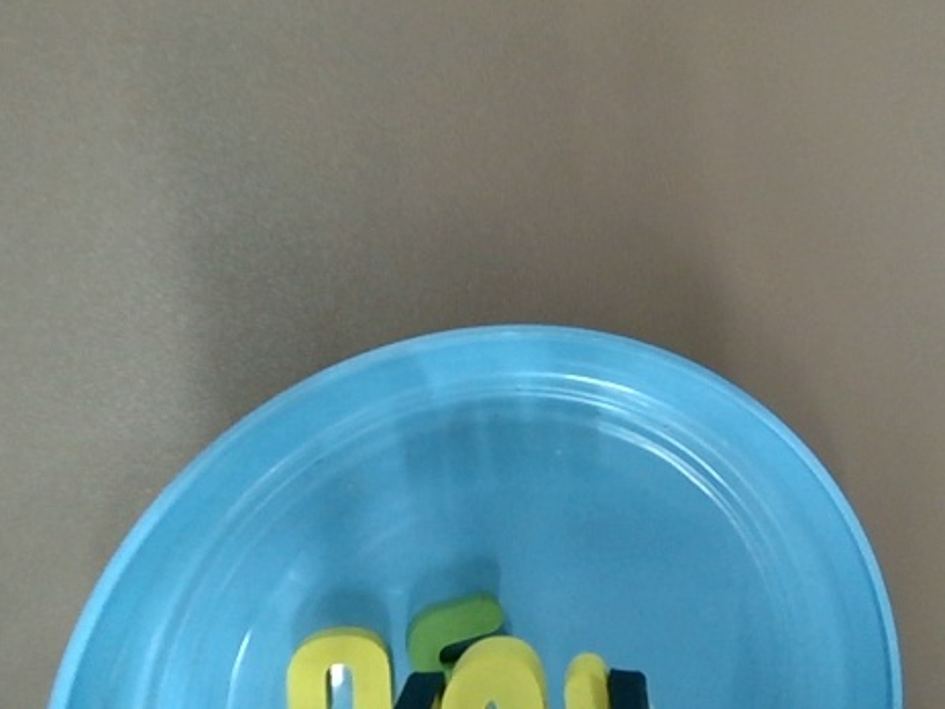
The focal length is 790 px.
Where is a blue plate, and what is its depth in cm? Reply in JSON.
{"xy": [577, 475], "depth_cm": 19.8}
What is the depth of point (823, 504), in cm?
20.0
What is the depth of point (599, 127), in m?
0.206
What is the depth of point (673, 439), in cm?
19.9
